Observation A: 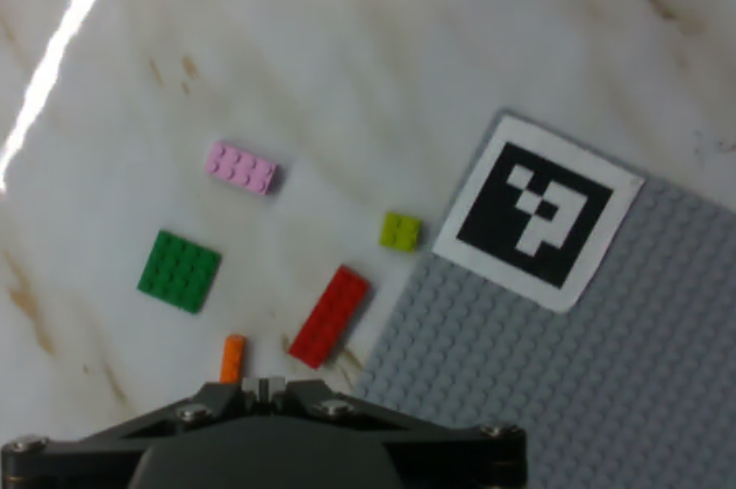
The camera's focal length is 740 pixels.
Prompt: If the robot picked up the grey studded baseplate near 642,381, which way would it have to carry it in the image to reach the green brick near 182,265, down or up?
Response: up

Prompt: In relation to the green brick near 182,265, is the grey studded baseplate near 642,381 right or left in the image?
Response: right

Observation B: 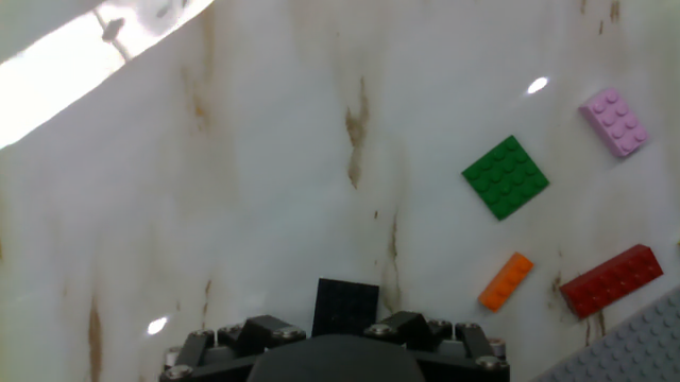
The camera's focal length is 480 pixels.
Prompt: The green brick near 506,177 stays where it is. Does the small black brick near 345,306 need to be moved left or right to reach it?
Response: right

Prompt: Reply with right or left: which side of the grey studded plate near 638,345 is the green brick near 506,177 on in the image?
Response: left

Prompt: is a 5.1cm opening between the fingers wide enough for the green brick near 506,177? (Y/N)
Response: Y

